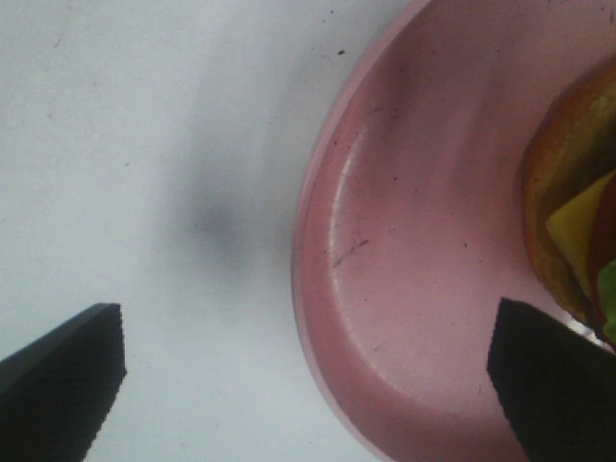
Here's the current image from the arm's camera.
If I wanted my jaws lined up with the burger located at (570, 158), how far would I slide sideways?
Answer: right by 86 millimeters
If I wanted my jaws lined up with the pink plate located at (409, 254), how far would I slide sideways?
Answer: right by 40 millimeters
If we only count the gripper's forward direction, how far is the pink plate located at (409, 254) from the fingertips?
Answer: 63 millimeters
Please tell me the depth of the burger located at (570, 158) as seen from the camera.
Answer: 157 millimeters
